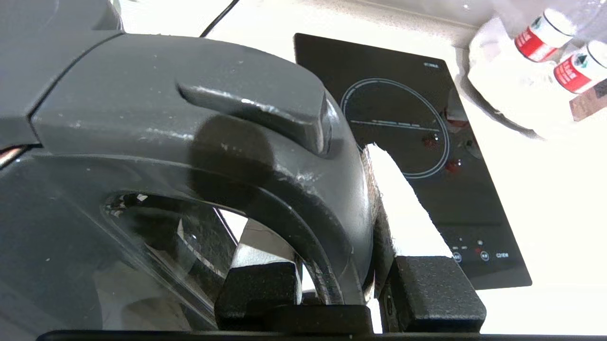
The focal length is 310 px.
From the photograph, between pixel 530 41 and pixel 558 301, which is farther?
pixel 530 41

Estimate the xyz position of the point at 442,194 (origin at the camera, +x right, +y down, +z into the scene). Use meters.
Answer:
(0.202, 0.028, 0.448)

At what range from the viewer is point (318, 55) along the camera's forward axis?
20.90 inches

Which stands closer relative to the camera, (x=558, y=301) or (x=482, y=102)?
(x=558, y=301)

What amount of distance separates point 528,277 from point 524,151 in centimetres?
24.5

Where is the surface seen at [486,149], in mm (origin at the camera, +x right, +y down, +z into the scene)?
(314, -44, 527)

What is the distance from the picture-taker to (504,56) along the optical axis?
563mm

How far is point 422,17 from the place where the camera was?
0.594m

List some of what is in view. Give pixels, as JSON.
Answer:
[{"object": "electric kettle", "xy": [199, 128]}]

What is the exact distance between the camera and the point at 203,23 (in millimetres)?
499

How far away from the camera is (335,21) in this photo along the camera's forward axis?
57.5 centimetres

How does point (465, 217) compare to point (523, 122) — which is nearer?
point (465, 217)

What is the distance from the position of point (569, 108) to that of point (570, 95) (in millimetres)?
155

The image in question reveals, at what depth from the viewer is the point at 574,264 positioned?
17.74 inches

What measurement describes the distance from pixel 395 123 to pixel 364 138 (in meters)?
0.071

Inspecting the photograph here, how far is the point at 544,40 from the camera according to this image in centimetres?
51.0

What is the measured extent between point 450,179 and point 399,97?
165 mm

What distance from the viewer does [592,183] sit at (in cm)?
55.5
